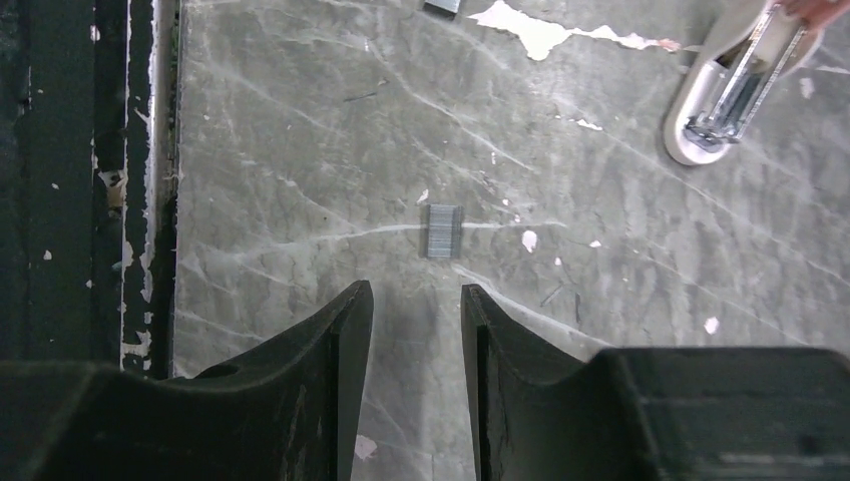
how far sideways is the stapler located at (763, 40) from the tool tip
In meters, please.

0.130 m right, more or less.

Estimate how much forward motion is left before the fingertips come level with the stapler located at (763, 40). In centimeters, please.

About 8.1 cm.

